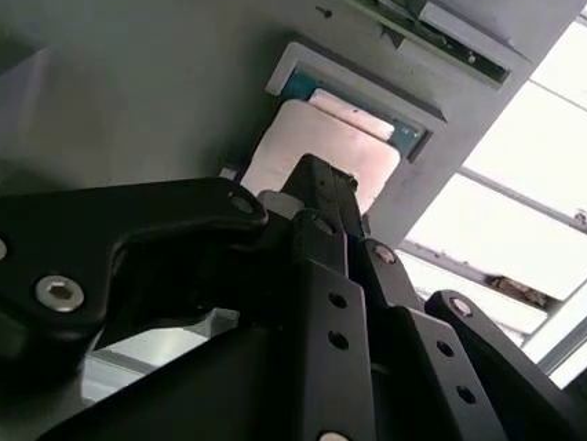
Tell me the distance between the camera and the surface at column 121, row 316. A rough figure will do.
About 10 cm
what is distance of the surface at column 554, row 178 to the camera
A rough figure will do.
About 20 cm
Tell me the distance between the camera and the surface at column 569, row 99. A rough figure will do.
About 19 cm
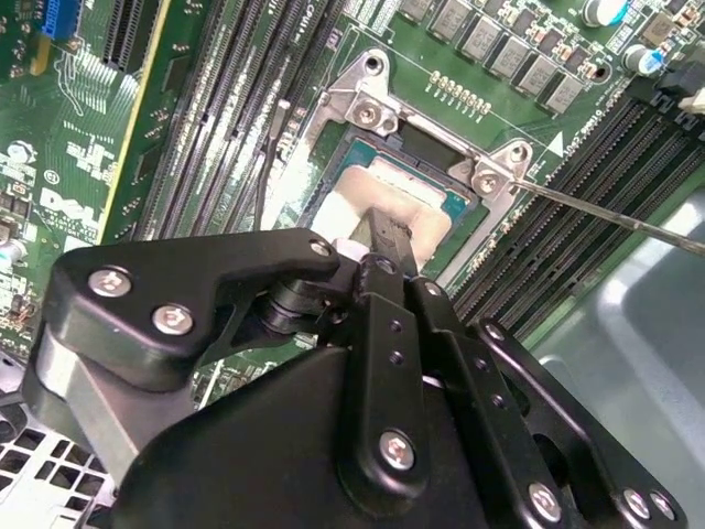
Tell me the distance between the camera and the surface at column 625, row 293. A rough figure will do.
About 17 cm
what is distance of the surface at column 571, row 24 to the camera
A rough figure will do.
About 13 cm
Tell me the distance between the camera and the surface at column 590, row 331. A rough figure will do.
About 17 cm
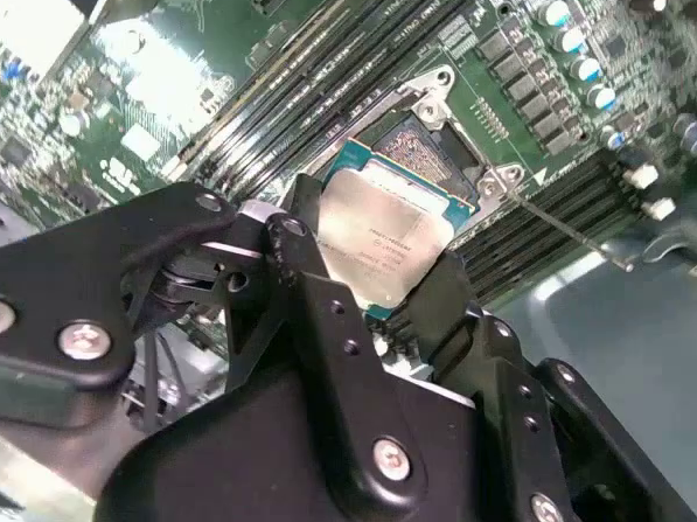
Tell me the distance between the camera and the surface at column 556, row 279. A rough figure will do.
About 25 cm
what is distance of the surface at column 278, row 492 to the camera
A rough figure will do.
About 6 cm
Tell me the distance between the camera and the surface at column 267, row 132. A rough figure will do.
About 20 cm
